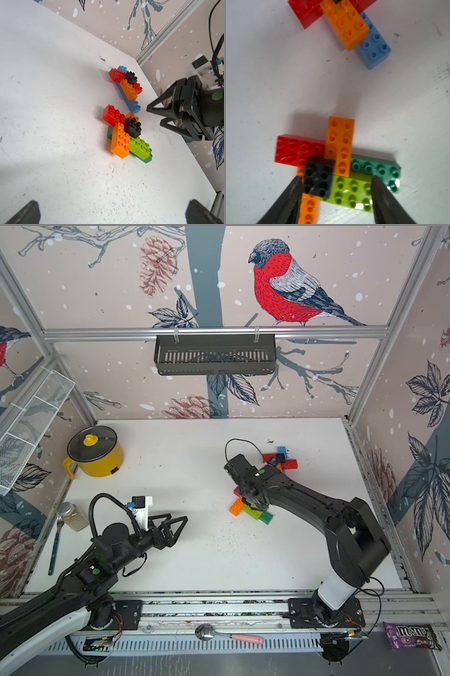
| the black brick @ (133, 127) left or right of hand | right |
| the black brick @ (133, 127) ahead of fingertips along the tool axis | 21.7 cm |
